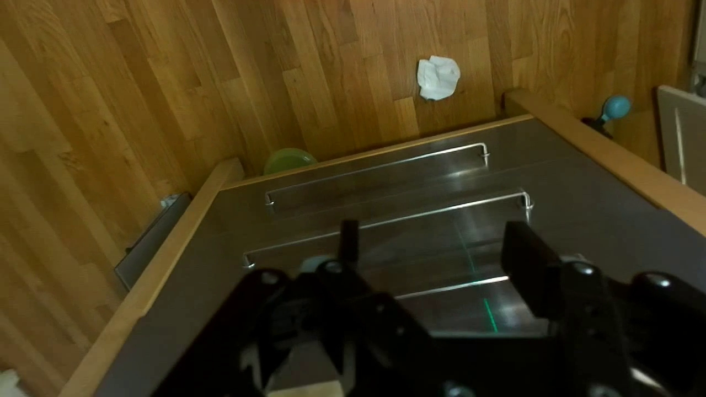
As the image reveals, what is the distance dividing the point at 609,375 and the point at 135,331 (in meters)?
0.690

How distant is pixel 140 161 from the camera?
124.8cm

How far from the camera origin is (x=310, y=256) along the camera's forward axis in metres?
0.725

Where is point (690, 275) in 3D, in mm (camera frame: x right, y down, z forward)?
(385, 87, 465)

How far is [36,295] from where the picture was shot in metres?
1.507

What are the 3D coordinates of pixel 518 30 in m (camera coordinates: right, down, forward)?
(0.432, -0.451, 1.072)

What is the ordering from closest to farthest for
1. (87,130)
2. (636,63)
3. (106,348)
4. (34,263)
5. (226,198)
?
(106,348), (226,198), (636,63), (87,130), (34,263)

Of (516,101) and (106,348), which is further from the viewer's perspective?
(516,101)

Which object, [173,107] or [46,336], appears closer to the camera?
[173,107]

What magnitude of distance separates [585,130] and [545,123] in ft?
0.351

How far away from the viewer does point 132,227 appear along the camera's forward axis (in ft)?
4.467

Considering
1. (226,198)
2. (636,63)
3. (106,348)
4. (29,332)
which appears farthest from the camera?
(29,332)

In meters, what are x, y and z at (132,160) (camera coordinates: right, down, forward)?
(-0.687, -0.121, 1.246)

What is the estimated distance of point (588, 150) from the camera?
0.749 metres

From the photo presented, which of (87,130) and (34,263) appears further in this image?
(34,263)

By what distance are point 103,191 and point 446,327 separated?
1.219 meters

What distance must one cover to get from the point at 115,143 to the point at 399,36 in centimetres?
89.2

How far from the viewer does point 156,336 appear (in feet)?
1.970

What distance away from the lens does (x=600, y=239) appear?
557 mm

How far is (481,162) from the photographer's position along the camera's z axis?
33.75 inches

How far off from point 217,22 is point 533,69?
86.0cm

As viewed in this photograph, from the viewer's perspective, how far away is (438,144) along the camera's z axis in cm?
99.1

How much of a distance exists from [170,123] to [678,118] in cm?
141.5
